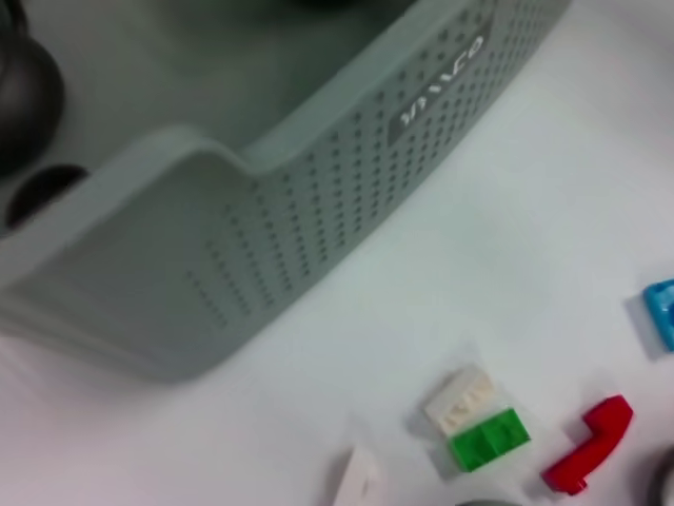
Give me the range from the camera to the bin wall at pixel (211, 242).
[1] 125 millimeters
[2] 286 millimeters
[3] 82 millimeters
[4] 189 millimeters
4

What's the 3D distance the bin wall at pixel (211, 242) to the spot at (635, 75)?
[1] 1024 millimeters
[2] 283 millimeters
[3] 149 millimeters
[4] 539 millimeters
2

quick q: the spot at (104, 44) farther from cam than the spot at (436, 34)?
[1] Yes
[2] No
1

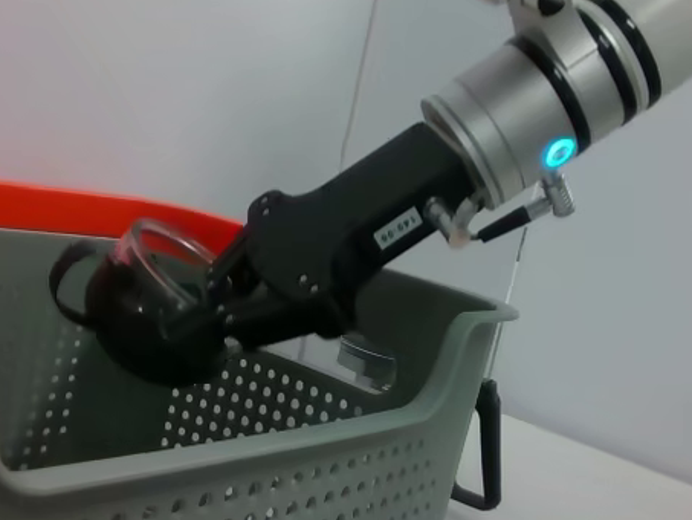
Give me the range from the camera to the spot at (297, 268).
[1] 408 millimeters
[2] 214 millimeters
1

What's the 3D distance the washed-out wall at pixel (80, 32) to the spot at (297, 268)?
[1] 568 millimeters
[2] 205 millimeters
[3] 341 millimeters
2

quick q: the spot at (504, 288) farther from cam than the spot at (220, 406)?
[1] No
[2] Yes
2

